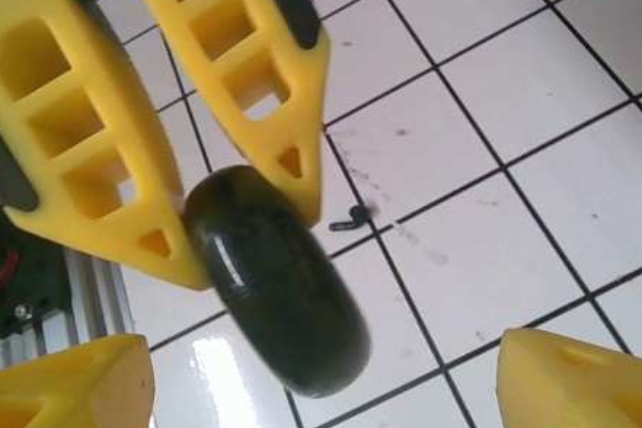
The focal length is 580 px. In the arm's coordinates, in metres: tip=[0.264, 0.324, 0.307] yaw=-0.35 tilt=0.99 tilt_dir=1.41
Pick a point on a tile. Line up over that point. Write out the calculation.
Tile: pixel (588, 184)
Where the gripper would land: (331, 366)
Error right in the image: about 0.104 m
Error up in the image: about 0.147 m
Image right, in the arm's axes = (cos(yaw), sin(yaw)) = (cos(-0.35), sin(-0.35)) = (0.939, -0.343)
Image up, in the arm's axes = (-sin(yaw), cos(yaw)) = (0.343, 0.939)
Move = error right * image right + error up * image up = 0.104 * (0.939, -0.343) + 0.147 * (0.343, 0.939) = (0.148, 0.102) m
Goal = tip + move = (0.264, 0.324) + (0.148, 0.102) = (0.412, 0.426) m
Length of the move = sqrt(0.148^2 + 0.102^2) = 0.180 m
Lined up before moving (within 0.02 m)? 0.180 >= 0.02, so no
